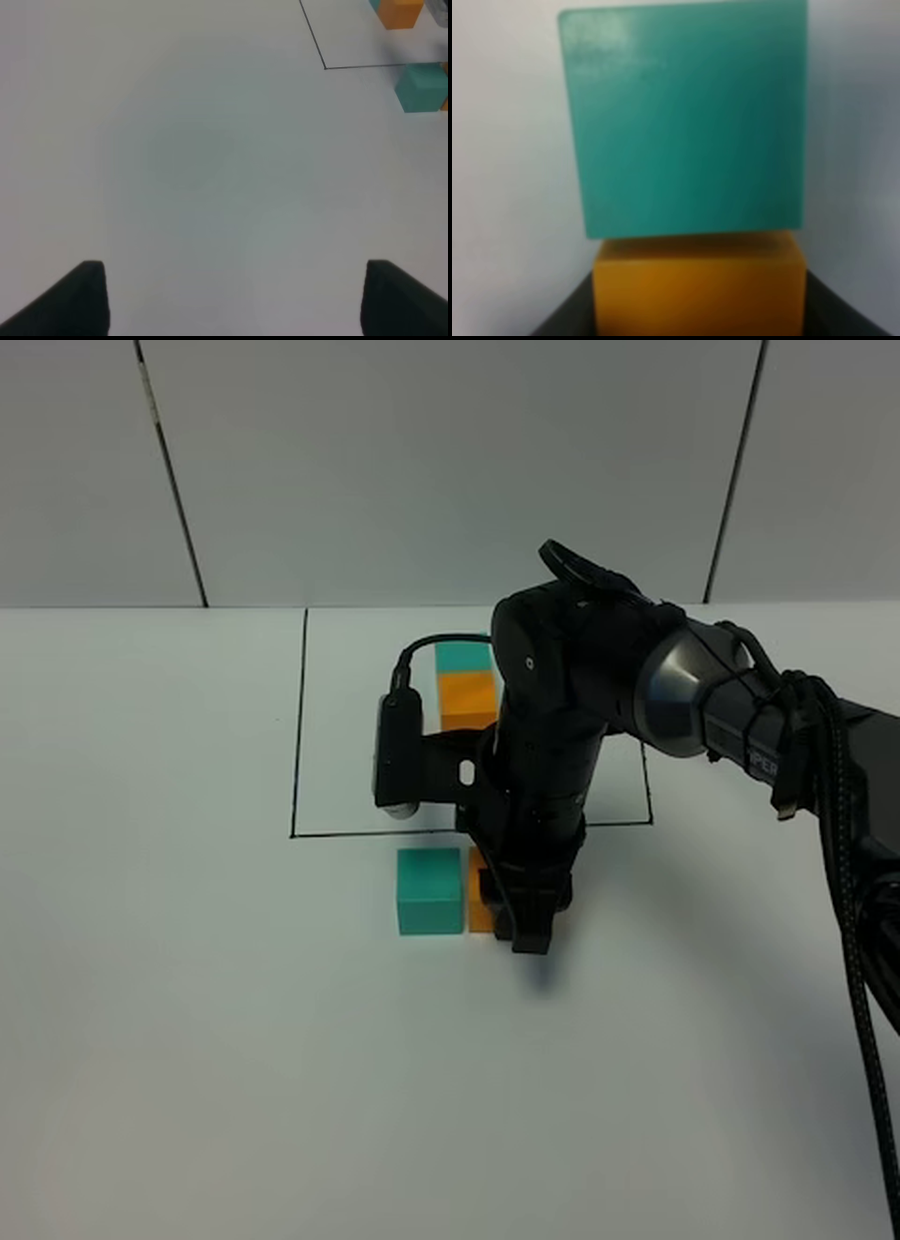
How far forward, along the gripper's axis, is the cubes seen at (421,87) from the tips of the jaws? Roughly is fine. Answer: Still 33 centimeters.
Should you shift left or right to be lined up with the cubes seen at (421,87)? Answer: Right, judging by the image.
